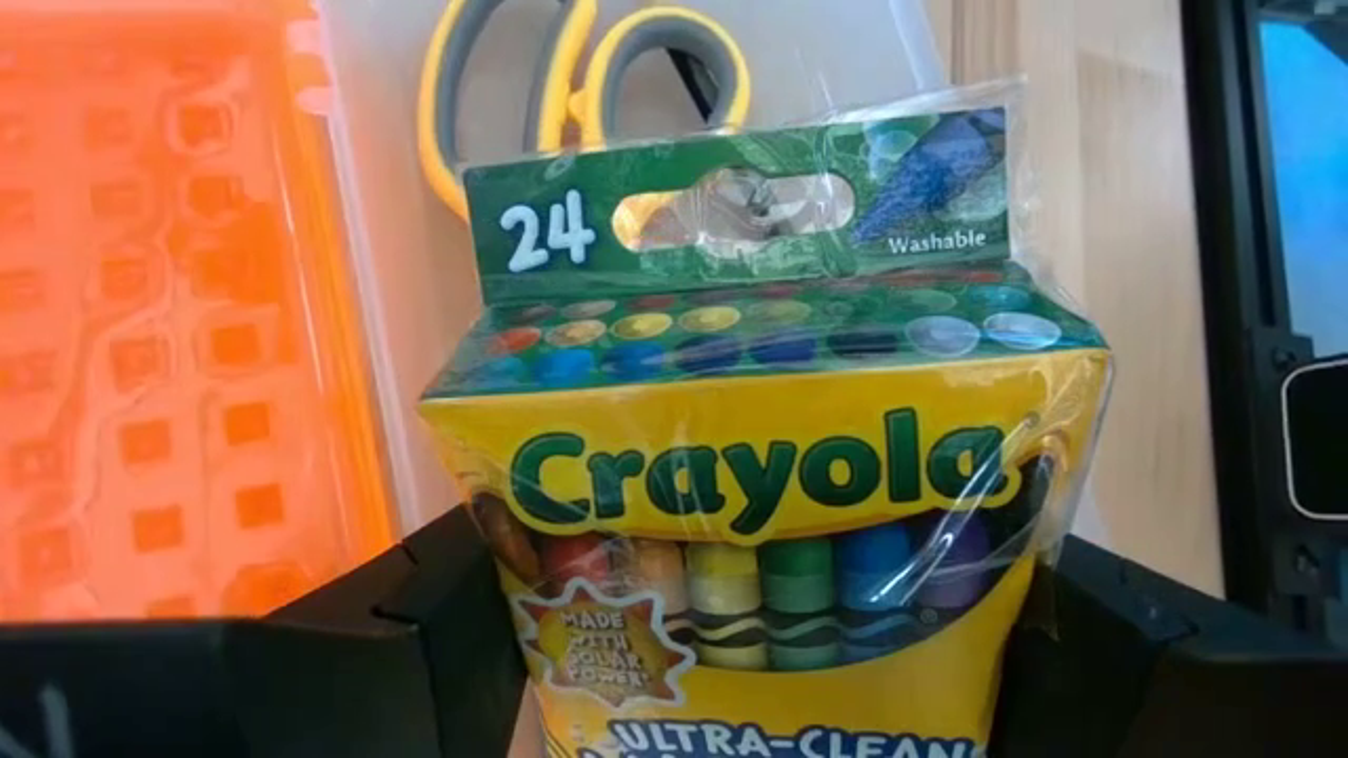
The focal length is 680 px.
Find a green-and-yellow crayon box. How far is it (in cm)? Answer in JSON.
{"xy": [765, 428], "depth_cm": 6.8}
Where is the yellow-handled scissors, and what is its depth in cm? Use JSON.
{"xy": [624, 45], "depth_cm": 16.4}
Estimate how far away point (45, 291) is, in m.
0.135
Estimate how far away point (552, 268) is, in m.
0.090
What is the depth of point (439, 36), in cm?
15.9
